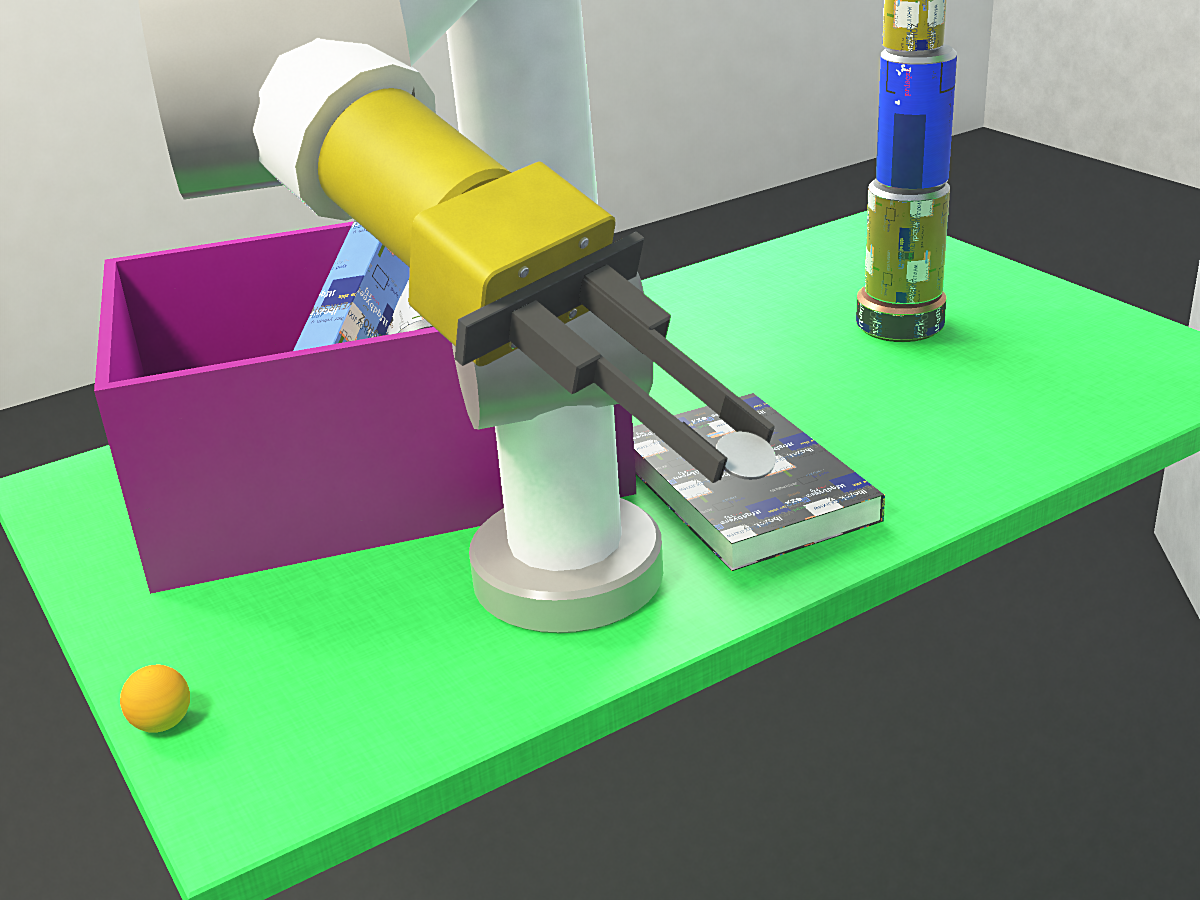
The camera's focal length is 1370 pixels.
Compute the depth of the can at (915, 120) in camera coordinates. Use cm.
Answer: 121.0 centimeters.
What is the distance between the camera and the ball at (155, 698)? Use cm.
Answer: 85.7 centimeters.
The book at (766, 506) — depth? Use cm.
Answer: 102.5 centimeters.
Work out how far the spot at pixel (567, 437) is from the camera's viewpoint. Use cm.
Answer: 89.9 centimeters.
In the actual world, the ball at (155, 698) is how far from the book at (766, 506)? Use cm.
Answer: 45.1 centimeters.
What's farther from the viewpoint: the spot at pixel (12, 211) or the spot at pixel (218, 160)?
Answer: The spot at pixel (12, 211).
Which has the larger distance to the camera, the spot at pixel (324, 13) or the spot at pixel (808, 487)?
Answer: The spot at pixel (808, 487).
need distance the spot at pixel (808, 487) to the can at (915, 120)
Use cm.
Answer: 37.9 centimeters.
